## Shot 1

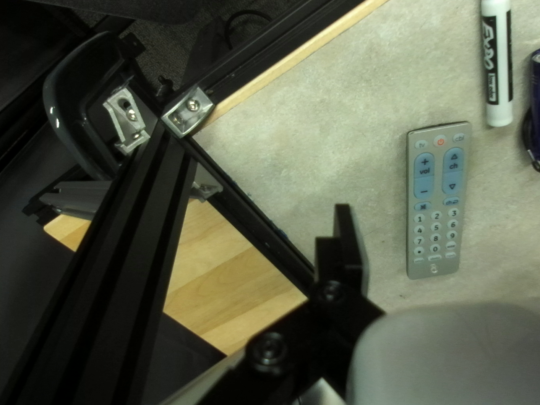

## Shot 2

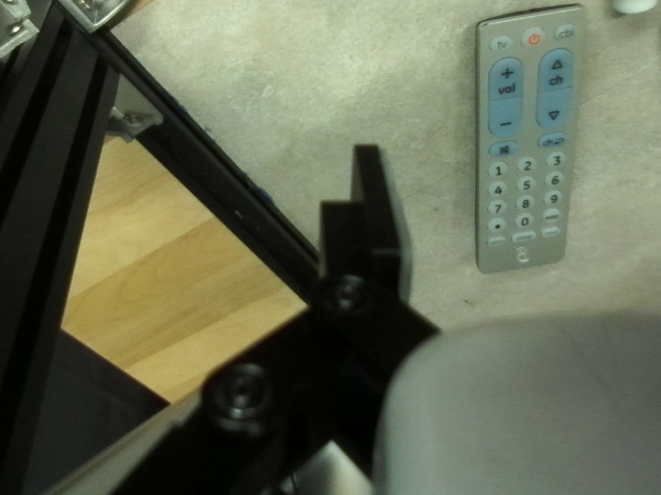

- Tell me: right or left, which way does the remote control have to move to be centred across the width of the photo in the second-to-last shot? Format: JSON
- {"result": "left"}
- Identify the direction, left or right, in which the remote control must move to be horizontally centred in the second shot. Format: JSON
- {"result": "left"}
